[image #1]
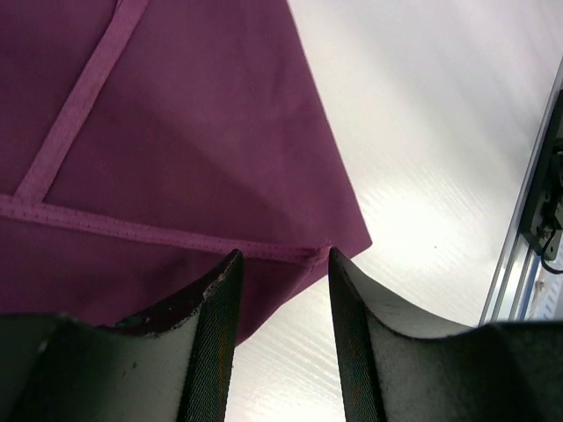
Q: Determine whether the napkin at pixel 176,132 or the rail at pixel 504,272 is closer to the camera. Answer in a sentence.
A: Between the napkin at pixel 176,132 and the rail at pixel 504,272, the one closer to the camera is the napkin.
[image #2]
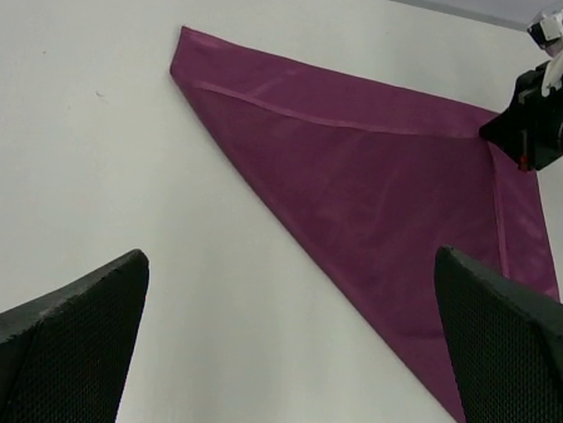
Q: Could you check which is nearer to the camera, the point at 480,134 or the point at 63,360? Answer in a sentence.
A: In the depth comparison of the point at 480,134 and the point at 63,360, the closer one is the point at 63,360.
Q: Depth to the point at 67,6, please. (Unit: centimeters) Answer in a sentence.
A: Measured from the camera, the point at 67,6 is 53.5 centimetres away.
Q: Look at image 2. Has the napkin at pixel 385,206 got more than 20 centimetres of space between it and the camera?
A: Yes.
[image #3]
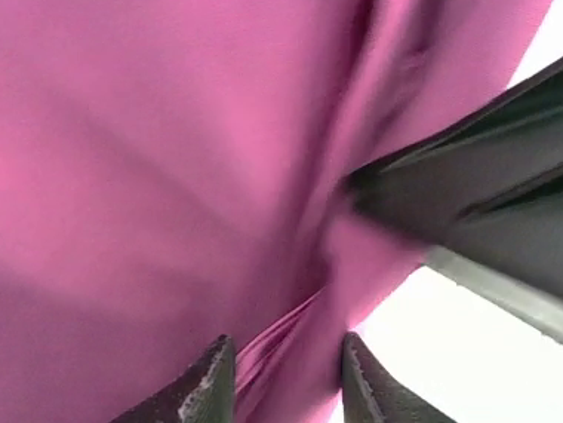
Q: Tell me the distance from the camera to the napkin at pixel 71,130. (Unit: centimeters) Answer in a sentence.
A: In this image, the depth of the napkin at pixel 71,130 is roughly 12.2 centimetres.
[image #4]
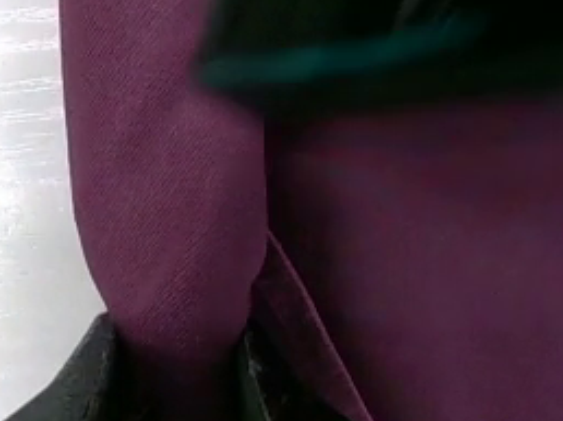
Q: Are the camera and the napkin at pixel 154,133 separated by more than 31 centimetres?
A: No.
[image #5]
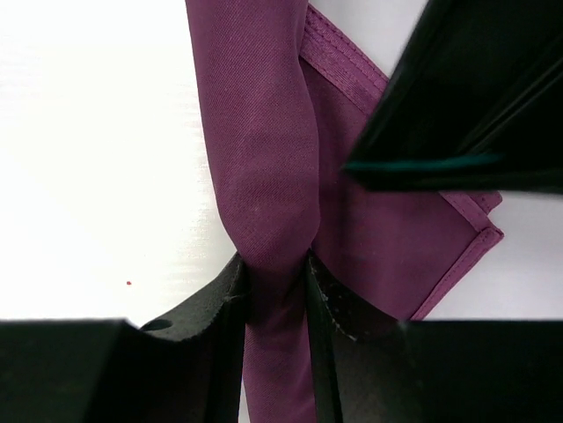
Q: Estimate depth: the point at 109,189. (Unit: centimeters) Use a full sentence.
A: The distance from the camera to the point at 109,189 comes out to 13.9 centimetres.
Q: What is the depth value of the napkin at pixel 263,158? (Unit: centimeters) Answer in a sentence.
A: Along the camera's viewing axis, the napkin at pixel 263,158 is 12.2 centimetres out.
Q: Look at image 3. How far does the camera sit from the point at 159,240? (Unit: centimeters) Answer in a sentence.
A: The z-distance from the camera to the point at 159,240 is 13.5 centimetres.
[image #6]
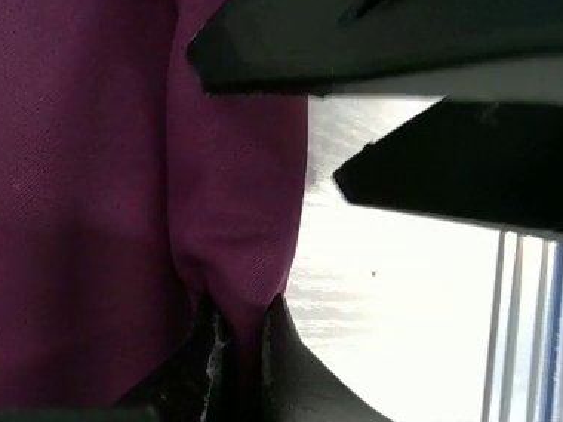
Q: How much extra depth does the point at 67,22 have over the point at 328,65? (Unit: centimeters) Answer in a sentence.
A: The point at 67,22 is farther from the camera than the point at 328,65 by 3.1 centimetres.
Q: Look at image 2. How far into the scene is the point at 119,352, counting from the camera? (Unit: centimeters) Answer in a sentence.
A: Relative to the camera, the point at 119,352 sits at a depth of 12.6 centimetres.
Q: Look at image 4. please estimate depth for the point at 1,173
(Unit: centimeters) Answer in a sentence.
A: The camera is separated from the point at 1,173 by 14.0 centimetres.
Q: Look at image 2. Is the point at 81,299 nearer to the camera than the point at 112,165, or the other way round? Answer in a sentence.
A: Between the point at 81,299 and the point at 112,165, the nearer to the camera turns out to be the point at 81,299.
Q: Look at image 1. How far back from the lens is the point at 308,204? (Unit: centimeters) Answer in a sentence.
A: The camera is separated from the point at 308,204 by 19.7 centimetres.
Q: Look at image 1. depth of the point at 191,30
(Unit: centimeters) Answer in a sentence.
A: Measured from the camera, the point at 191,30 is 16.2 centimetres away.
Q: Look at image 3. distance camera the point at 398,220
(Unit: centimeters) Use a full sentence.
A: The distance from the camera to the point at 398,220 comes out to 14.8 centimetres.
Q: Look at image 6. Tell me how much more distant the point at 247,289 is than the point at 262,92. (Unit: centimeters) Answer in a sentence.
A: From the viewpoint, the point at 247,289 is farther than the point at 262,92 by approximately 2.4 centimetres.
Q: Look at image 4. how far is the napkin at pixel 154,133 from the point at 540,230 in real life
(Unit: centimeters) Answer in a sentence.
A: distance from the point at 540,230 to the napkin at pixel 154,133 is roughly 7.9 centimetres
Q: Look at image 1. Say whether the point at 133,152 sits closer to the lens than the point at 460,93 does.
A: Yes.
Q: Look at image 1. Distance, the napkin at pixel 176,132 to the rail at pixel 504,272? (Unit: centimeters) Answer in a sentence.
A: A string stretched from the napkin at pixel 176,132 to the rail at pixel 504,272 would measure 32.3 centimetres.
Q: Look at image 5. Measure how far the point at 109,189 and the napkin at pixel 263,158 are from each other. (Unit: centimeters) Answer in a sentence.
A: The segment joining the point at 109,189 and the napkin at pixel 263,158 has a length of 6.7 centimetres.
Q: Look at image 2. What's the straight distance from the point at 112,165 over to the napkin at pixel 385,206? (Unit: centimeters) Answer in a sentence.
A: The estimated distance from the napkin at pixel 385,206 to the point at 112,165 is 29.7 centimetres.
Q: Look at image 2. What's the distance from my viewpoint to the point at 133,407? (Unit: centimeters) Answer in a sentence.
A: From the lens, the point at 133,407 is about 41.9 centimetres away.
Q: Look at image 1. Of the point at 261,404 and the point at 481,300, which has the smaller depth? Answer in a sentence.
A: In the comparison between the point at 261,404 and the point at 481,300, the closer to the camera is the point at 261,404.
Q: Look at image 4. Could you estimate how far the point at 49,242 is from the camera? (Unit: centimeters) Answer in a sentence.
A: From where the picture was taken, the point at 49,242 is about 14.5 centimetres away.
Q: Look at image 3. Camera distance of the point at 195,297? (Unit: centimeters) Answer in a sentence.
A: The z-distance from the camera to the point at 195,297 is 14.3 centimetres.
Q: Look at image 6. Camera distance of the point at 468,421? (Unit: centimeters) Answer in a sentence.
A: From the lens, the point at 468,421 is about 25.2 centimetres away.
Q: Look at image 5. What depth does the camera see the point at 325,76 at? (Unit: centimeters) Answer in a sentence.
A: The estimated depth of the point at 325,76 from the camera is 13.8 centimetres.
